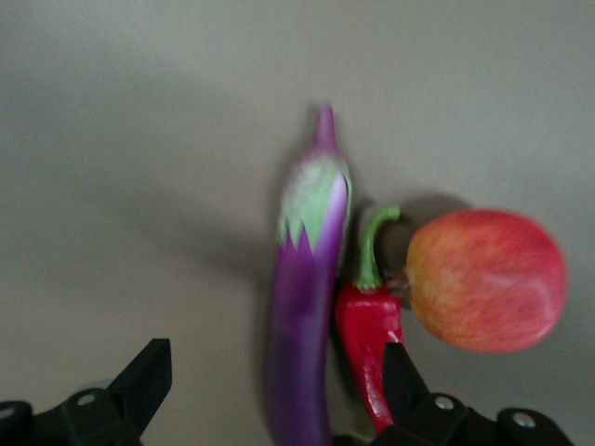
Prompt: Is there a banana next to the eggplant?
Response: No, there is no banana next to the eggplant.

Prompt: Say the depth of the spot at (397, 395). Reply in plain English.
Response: The depth of the spot at (397, 395) is 12.8 cm.

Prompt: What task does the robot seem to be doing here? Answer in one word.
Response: Grasping

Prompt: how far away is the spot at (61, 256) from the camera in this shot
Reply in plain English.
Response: In this image, the depth of the spot at (61, 256) is roughly 22.6 cm.

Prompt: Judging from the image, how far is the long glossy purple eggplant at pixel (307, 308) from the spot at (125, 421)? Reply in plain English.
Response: A string stretched from the long glossy purple eggplant at pixel (307, 308) to the spot at (125, 421) would measure 12.6 cm.

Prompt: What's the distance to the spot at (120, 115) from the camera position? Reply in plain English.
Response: The camera is separated from the spot at (120, 115) by 20.5 cm.

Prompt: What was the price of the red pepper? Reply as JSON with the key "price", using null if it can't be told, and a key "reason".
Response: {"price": null, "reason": "The photo does not show what the red pepper cost."}

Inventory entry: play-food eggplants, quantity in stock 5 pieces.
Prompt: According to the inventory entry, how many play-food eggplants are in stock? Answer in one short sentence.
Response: The entry lists 5 pieces in stock.

